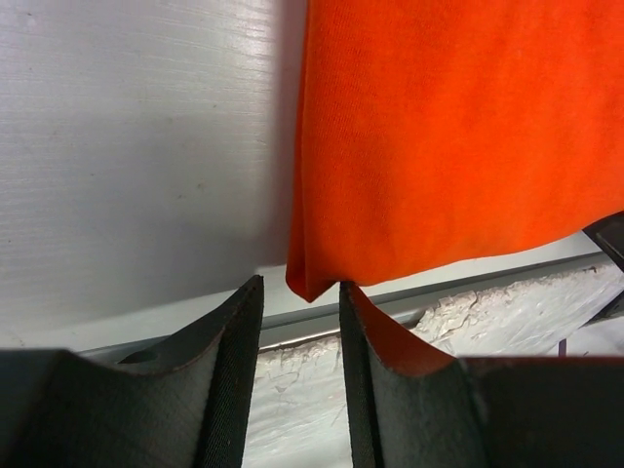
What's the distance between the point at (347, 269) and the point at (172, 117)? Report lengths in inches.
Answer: Close to 3.1 in.
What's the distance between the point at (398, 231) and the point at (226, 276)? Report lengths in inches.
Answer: Close to 2.6 in.
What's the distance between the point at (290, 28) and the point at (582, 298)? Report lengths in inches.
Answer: Close to 13.2 in.
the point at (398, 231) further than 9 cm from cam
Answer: yes
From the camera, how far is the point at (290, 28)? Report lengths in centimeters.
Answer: 9.5 cm or so.
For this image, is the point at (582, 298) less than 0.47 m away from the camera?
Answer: yes
